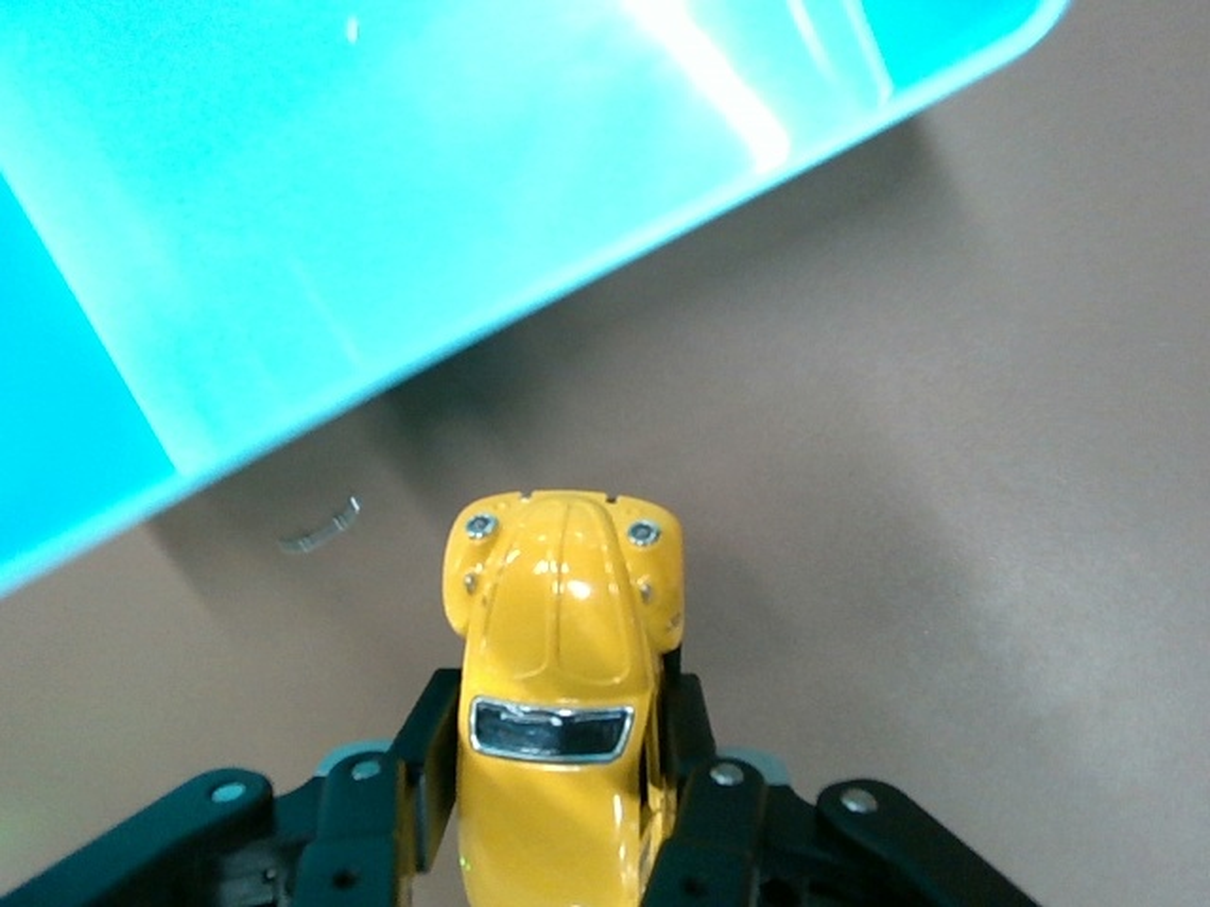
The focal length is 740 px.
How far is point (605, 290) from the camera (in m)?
0.26
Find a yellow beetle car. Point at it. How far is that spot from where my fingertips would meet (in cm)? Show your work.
Where the fingertips would meet: at (564, 738), depth ≈ 16.4 cm
Yellow beetle car: at (564, 599), depth ≈ 13.7 cm
Forward = object depth - fingertip depth = 13.7 - 16.4 = -2.7 cm
Right of the fingertips ≈ 0.2 cm
Down from the fingertips ≈ -3.6 cm
Straight-line distance = sqrt(forward^2 + right^2 + down^2) = sqrt((-2.7)^2 + 0.2^2 + (-3.6)^2) = 4.5 cm
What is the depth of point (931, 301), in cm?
24.3
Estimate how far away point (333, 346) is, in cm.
27.6
